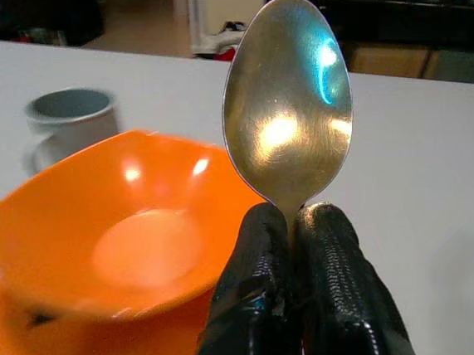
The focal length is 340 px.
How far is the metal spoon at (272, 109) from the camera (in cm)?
11.8
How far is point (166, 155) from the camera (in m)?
0.300
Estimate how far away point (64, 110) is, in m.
0.337
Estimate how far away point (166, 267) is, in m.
0.251
